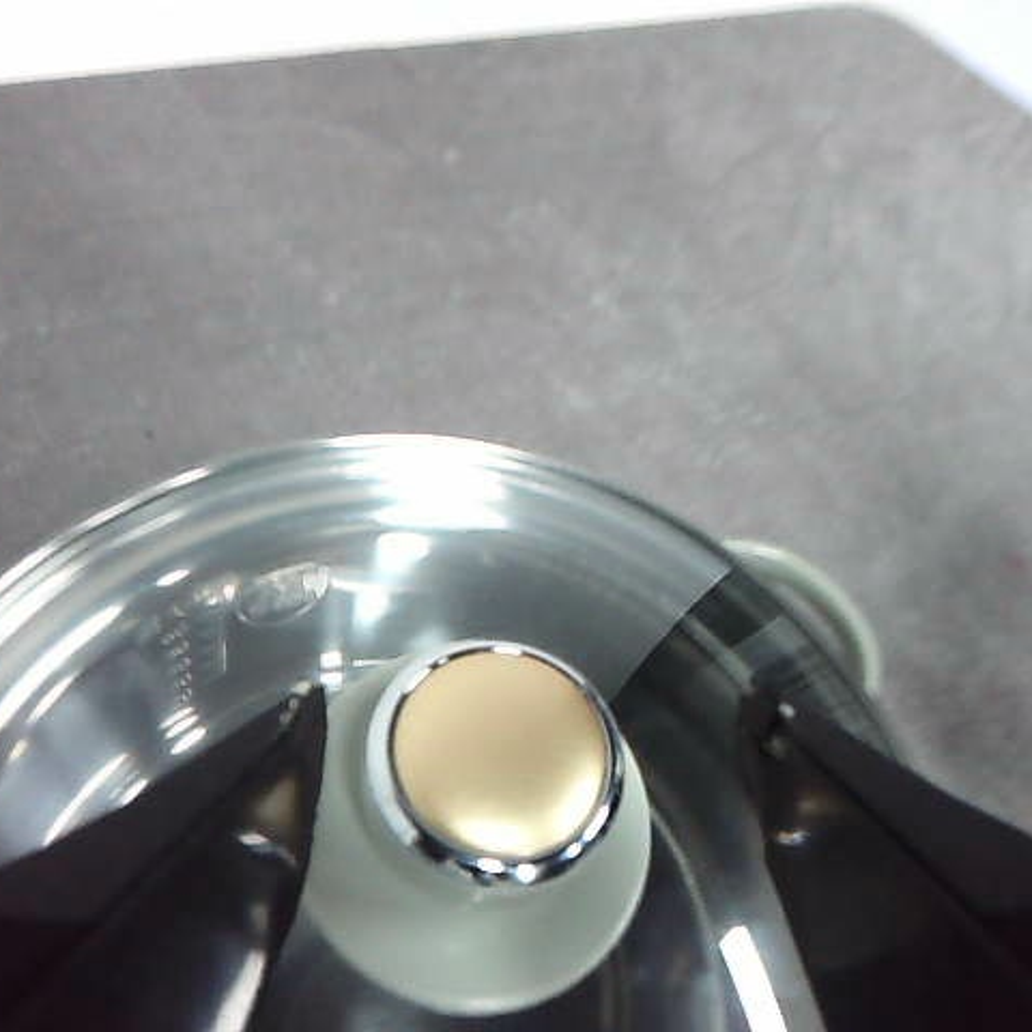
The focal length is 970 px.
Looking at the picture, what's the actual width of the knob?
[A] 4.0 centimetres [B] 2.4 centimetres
A
